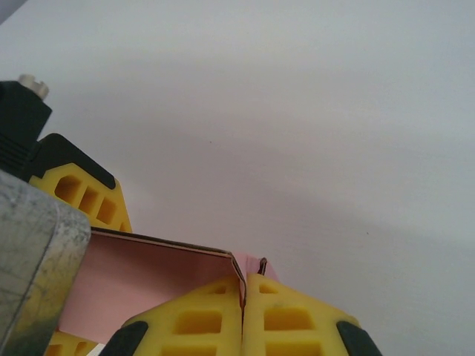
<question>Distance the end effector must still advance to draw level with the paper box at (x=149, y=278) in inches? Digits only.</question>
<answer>0.4</answer>
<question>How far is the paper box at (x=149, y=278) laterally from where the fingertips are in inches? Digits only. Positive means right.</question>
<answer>-1.3</answer>
